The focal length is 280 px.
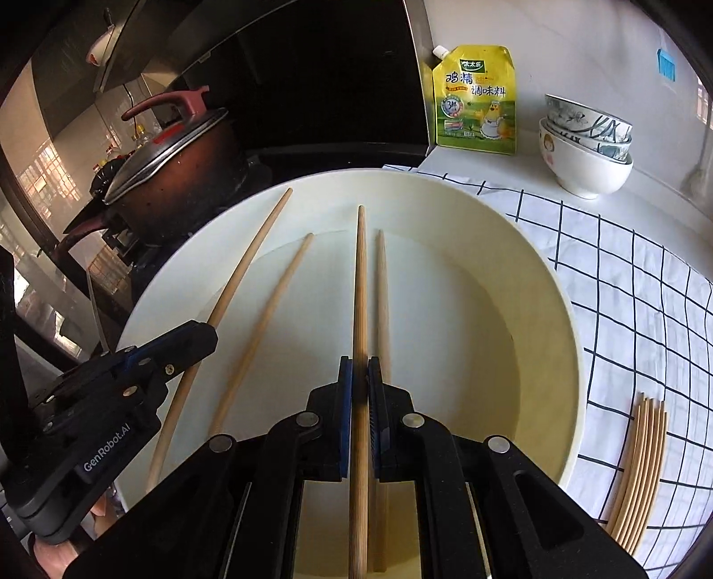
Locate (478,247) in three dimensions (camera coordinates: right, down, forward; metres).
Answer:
(0.078, -0.037, 0.164)

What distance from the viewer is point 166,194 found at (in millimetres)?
213

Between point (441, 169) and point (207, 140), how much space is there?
28.7cm

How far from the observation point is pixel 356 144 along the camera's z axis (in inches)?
15.98

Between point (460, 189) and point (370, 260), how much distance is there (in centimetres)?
8.8

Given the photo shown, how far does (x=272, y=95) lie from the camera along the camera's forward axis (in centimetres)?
38.4

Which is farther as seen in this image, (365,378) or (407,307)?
(407,307)

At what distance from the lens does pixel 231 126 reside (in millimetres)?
253

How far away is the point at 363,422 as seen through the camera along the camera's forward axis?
0.105m

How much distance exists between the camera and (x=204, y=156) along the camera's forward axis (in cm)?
22.3

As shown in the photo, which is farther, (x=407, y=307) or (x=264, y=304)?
(x=264, y=304)

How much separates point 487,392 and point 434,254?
109mm

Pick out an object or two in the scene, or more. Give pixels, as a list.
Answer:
- checked cloth (624, 276)

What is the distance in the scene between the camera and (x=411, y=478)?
0.213 ft

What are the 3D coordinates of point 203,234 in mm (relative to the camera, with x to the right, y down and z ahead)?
(-134, -61, 206)

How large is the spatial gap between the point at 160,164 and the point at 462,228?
10.70 inches

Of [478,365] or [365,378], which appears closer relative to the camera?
[365,378]

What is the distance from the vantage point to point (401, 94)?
0.296m
